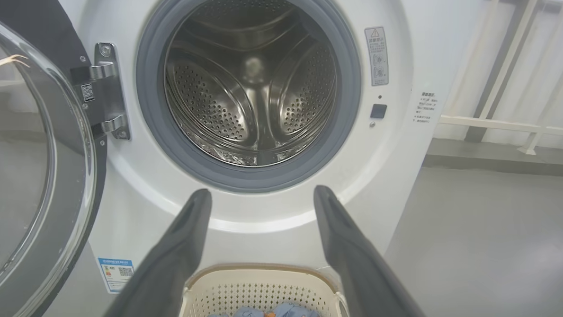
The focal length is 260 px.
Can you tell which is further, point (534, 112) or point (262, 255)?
point (534, 112)

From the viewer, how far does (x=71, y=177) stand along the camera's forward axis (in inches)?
10.31

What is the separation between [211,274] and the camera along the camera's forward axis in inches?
19.74

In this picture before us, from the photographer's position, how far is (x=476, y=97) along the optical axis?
1.415 m

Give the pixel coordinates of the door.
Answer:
(10, 148)

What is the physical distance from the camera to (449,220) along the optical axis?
981mm

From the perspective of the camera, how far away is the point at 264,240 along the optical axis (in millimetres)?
500

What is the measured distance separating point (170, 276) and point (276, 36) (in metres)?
0.692

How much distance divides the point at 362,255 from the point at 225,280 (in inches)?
20.36

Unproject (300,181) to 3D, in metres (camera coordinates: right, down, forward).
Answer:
(0.035, 0.043, 0.470)

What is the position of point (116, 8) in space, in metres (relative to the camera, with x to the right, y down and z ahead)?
(-0.216, -0.197, 0.328)

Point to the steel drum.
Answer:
(254,79)

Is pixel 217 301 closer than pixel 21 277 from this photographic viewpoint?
No

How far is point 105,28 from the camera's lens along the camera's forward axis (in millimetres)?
337

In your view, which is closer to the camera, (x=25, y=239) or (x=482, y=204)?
(x=25, y=239)

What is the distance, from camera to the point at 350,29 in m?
0.370

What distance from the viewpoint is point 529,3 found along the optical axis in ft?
4.007

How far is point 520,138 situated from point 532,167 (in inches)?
8.95

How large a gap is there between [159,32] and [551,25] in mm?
1828
